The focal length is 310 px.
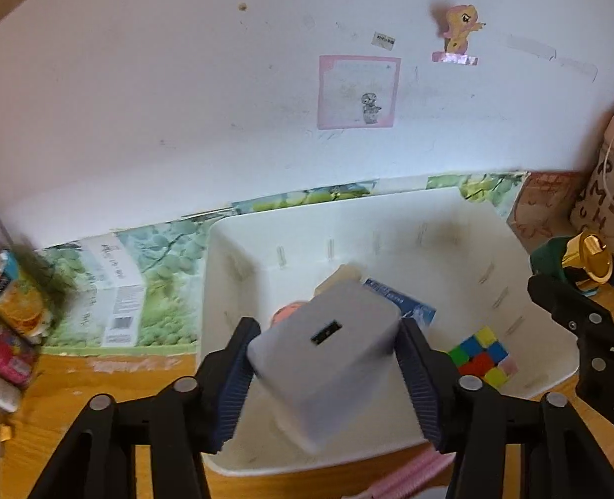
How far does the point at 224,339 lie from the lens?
0.887 feet

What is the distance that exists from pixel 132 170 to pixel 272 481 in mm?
320

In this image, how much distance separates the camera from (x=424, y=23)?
193mm

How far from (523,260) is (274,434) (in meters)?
0.293

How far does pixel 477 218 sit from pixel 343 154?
0.182 meters

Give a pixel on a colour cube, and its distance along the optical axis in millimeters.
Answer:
(482, 356), 220 millimeters

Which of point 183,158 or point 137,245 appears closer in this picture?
point 183,158

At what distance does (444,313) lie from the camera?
1.029 feet

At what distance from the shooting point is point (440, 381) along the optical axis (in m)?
0.076

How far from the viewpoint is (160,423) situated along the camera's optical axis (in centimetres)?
6.0

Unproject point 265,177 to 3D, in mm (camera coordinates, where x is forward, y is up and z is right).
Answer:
(294, 71, -41)

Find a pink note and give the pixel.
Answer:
[358, 92]

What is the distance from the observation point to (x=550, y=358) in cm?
20.7

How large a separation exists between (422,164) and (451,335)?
0.188 meters

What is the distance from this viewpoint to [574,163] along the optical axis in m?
0.316

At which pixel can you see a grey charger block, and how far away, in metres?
(325, 361), 0.092 metres

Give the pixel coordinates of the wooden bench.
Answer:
[51,416]

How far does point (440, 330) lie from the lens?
300 millimetres

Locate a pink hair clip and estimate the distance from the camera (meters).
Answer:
[404,481], 0.187 meters

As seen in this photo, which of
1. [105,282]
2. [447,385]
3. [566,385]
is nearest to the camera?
[447,385]

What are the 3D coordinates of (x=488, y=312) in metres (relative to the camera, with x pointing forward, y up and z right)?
(0.306, -0.074, 0.210)

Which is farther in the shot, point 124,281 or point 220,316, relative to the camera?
point 124,281

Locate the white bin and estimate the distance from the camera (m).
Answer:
[245,261], 0.359 m
